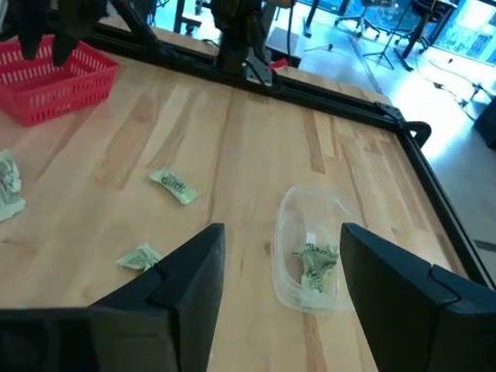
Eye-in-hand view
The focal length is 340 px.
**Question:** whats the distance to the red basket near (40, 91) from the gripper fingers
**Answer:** The gap between the jaw tips and the red basket is about 40.5 cm.

